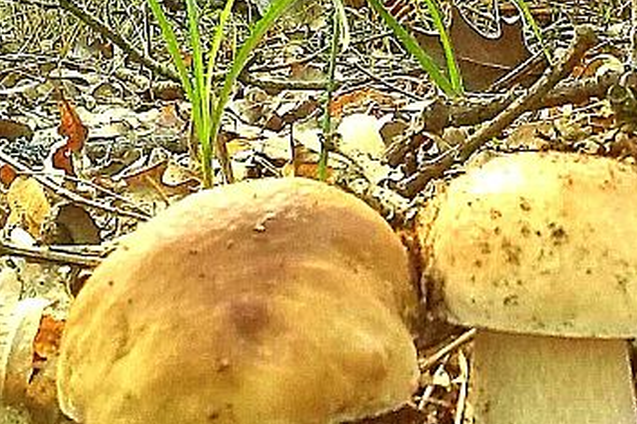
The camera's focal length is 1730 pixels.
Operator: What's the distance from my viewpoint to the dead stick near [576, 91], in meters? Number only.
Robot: 0.516
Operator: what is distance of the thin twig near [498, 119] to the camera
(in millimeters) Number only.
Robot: 483
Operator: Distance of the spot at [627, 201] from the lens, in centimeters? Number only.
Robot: 39.7
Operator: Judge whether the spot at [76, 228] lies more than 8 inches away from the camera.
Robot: Yes.
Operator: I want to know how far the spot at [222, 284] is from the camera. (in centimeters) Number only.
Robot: 36.9
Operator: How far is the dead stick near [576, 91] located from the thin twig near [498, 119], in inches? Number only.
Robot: 1.7
